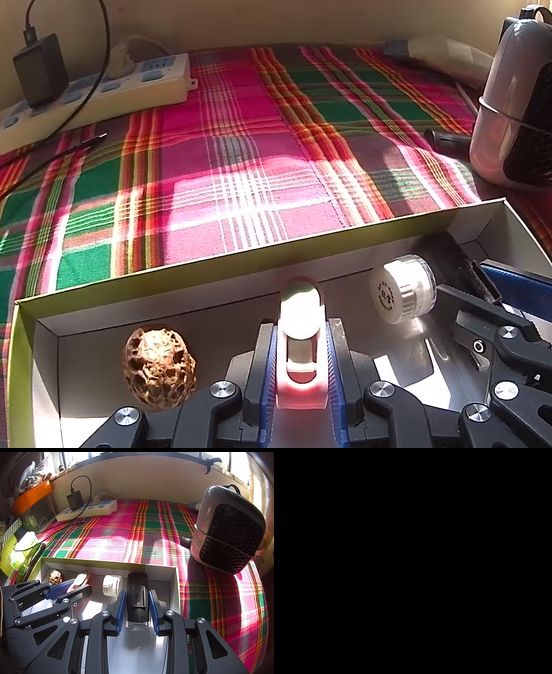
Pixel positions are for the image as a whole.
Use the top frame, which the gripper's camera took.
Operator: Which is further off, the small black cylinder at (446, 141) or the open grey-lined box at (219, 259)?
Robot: the small black cylinder
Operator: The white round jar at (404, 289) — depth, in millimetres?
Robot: roughly 112 millimetres
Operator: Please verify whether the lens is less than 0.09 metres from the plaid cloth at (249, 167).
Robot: no
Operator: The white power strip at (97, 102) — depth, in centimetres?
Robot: roughly 23.5 centimetres
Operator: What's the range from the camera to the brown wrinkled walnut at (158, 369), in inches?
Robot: roughly 3.6 inches
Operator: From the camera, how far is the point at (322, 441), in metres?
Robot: roughly 0.097 metres
